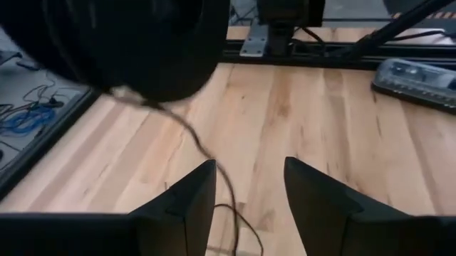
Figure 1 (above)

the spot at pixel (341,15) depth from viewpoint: 2.23 m
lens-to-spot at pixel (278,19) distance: 0.43 m
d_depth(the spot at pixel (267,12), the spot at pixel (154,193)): 0.09 m
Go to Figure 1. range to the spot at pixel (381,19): 2.09 m
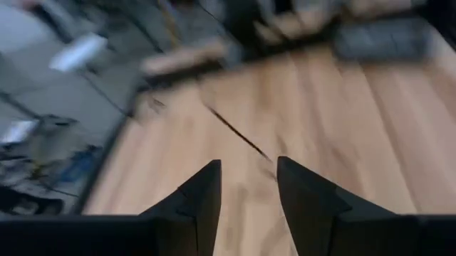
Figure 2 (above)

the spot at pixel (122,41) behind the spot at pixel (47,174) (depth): 1.51 m
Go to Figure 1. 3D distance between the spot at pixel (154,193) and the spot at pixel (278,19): 0.38 m
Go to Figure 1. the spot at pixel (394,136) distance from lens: 0.36 m
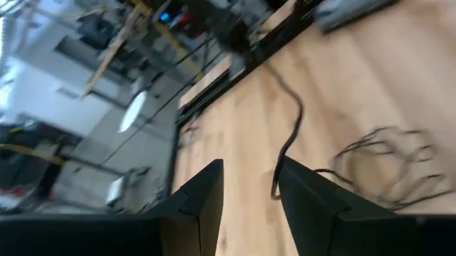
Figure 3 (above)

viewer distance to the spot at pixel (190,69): 3.09 m
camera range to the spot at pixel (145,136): 3.41 m
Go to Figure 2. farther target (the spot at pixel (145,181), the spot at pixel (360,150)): The spot at pixel (145,181)
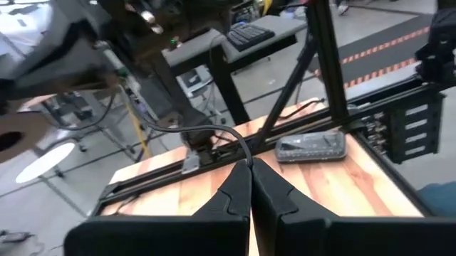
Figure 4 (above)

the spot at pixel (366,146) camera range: 0.50 m
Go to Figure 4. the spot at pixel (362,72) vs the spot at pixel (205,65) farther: The spot at pixel (362,72)
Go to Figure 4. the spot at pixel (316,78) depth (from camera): 2.40 m
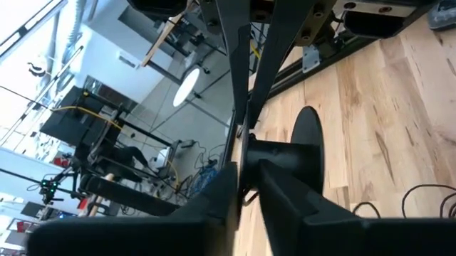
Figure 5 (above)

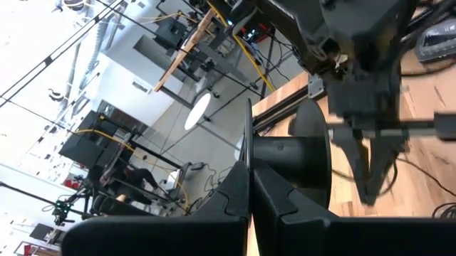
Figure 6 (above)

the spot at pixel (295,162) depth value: 0.13 m
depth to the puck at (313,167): 0.12 m
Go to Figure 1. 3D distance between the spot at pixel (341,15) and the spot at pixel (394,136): 2.35 m
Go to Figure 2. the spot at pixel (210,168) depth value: 0.09 m
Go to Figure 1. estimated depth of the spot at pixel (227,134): 0.40 m
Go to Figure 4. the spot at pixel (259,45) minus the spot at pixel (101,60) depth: 0.71 m
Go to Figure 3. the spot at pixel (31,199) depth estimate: 2.17 m
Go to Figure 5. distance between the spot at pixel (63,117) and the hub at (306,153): 2.76 m
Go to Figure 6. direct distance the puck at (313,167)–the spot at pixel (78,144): 2.78 m
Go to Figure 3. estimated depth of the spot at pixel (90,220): 0.03 m
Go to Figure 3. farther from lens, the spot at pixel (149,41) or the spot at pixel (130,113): The spot at pixel (149,41)
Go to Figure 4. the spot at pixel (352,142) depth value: 0.52 m
